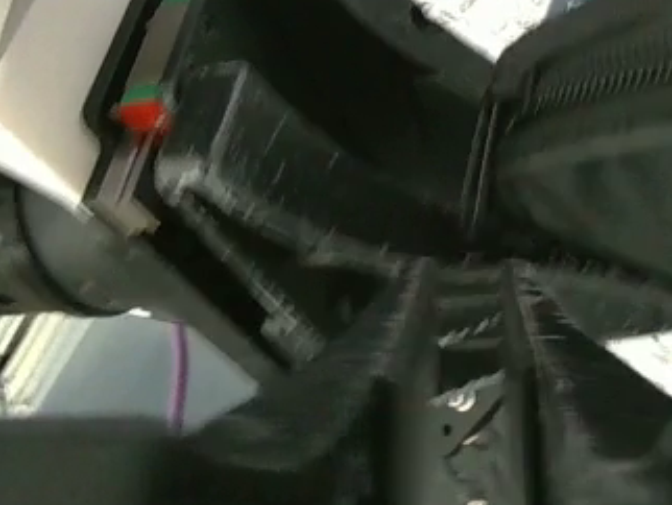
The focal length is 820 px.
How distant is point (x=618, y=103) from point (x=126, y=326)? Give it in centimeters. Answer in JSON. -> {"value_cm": 64.4}
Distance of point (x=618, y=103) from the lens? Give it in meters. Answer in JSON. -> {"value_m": 0.123}
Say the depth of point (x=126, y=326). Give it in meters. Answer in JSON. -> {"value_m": 0.724}
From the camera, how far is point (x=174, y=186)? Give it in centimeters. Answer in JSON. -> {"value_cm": 12.7}
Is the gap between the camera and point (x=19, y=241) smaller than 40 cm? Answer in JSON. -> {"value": true}
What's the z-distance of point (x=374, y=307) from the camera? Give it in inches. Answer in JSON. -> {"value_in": 4.7}
